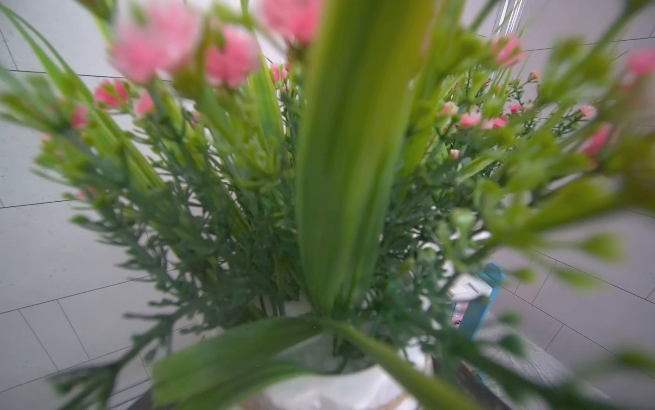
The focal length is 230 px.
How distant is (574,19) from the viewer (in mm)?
426

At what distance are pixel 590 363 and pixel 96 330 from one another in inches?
35.14

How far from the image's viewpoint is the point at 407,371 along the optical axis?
0.086 m

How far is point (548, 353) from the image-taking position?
0.472 m

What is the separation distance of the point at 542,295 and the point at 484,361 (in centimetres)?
69.4

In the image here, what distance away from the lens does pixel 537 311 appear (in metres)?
0.564

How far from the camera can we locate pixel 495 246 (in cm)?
8.9

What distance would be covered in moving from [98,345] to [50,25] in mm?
401

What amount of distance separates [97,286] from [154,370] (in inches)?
14.05

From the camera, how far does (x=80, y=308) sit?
33.1cm

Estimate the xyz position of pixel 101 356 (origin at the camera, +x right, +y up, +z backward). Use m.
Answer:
(-0.350, -0.216, -0.365)

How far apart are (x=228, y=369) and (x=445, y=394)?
81 millimetres

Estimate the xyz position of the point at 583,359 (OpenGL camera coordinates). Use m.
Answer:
(0.532, -0.278, -0.460)

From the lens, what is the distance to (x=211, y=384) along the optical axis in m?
0.067

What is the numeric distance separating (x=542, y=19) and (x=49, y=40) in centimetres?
78.5

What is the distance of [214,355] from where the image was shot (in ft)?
0.316

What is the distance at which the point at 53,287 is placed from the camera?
0.309m

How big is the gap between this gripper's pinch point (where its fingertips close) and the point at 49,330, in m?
0.457

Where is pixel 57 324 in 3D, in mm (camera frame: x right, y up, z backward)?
(-374, -149, -324)
